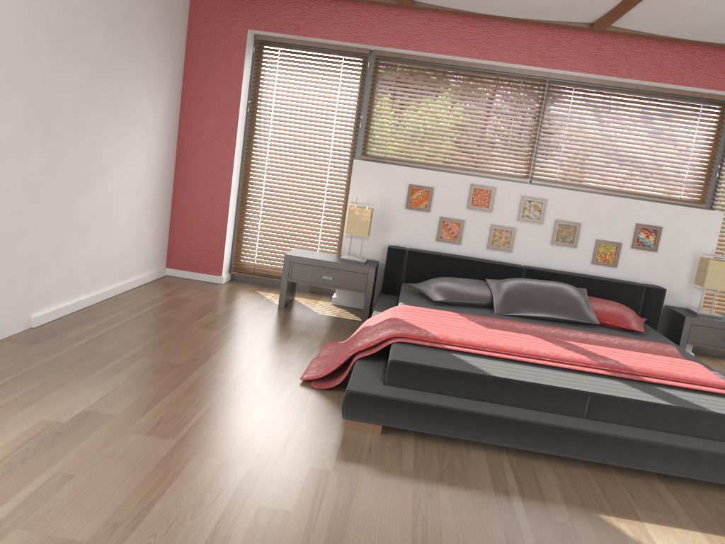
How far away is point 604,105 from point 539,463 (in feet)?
11.3

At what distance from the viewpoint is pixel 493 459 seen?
272 centimetres

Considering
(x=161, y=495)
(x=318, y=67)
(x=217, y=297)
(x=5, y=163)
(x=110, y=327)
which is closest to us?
(x=161, y=495)

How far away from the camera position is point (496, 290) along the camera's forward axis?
442 cm

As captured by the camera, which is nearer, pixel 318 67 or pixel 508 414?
pixel 508 414

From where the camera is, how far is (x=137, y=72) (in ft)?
14.3

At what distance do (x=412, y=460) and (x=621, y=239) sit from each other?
315 centimetres

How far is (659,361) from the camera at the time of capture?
3.36 meters

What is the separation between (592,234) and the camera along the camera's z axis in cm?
495

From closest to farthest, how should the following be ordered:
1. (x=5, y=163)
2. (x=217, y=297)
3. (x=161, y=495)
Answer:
(x=161, y=495) < (x=5, y=163) < (x=217, y=297)

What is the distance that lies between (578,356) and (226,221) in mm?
3198

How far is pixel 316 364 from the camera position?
3.51 meters

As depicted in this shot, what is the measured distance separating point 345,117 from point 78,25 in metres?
2.24

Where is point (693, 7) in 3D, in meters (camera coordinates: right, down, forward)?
(1.95, -1.55, 3.69)

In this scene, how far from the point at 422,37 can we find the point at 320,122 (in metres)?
1.07

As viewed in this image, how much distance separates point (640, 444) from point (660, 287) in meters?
2.46

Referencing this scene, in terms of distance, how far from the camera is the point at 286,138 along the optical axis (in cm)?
533

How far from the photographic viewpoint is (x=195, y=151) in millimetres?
5241

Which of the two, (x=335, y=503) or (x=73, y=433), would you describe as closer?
(x=335, y=503)

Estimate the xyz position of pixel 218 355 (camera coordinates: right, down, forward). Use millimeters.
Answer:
(-813, 473, 3541)

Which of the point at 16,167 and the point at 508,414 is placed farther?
the point at 16,167

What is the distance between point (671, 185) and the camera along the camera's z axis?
5166mm

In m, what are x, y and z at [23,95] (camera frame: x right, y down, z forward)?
(-1.72, -0.89, 3.18)
